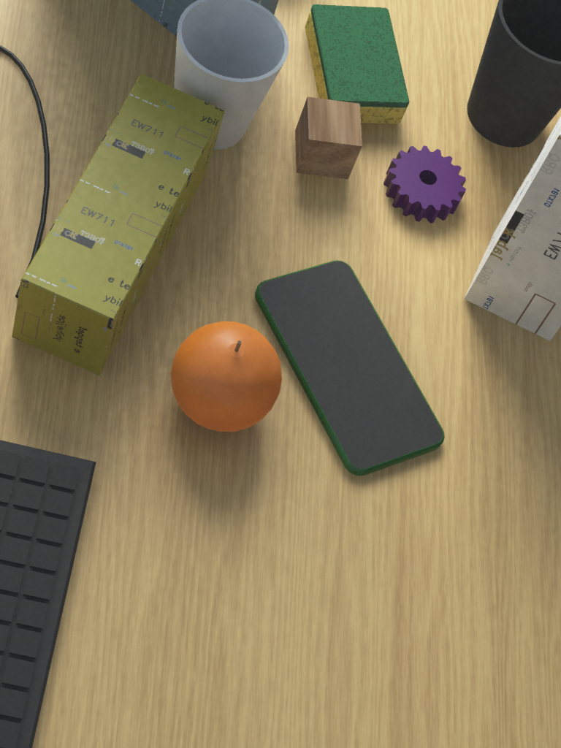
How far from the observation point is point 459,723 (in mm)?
1030

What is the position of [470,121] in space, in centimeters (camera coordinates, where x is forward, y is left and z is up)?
(128.9, -14.9, 19.8)

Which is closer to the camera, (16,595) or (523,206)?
(16,595)

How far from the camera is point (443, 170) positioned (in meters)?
1.235

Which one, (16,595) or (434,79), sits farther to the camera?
(434,79)

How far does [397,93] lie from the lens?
1251 millimetres

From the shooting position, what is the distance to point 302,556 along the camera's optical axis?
1.064 meters

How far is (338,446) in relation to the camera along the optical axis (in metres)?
1.104

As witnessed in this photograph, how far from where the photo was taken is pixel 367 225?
1214 mm

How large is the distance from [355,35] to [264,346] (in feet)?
1.074

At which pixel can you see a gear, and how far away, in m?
[424, 184], 1.224 m

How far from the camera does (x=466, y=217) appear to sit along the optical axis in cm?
123.9

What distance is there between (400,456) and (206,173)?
262mm

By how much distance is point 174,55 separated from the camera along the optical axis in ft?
4.120

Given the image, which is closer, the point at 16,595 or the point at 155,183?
the point at 16,595

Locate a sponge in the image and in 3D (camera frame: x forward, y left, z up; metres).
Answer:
(357, 60), at (1.259, -0.059, 0.240)

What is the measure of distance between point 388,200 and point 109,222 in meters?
0.249

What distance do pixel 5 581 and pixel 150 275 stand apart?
251mm

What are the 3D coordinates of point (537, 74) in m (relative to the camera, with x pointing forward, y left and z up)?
(1.197, -0.188, 0.218)
